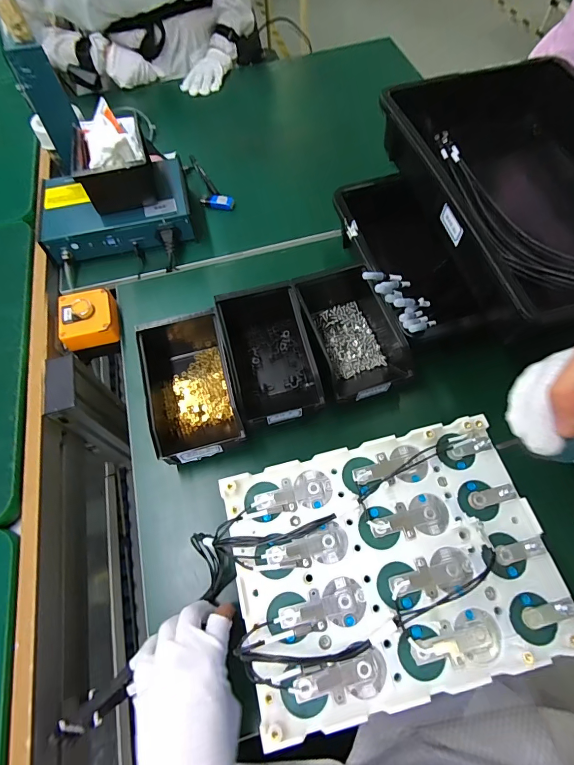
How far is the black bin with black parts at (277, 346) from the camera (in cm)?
51.2
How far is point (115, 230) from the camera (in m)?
0.616
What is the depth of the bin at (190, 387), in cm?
49.9
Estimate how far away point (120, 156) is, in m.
0.561
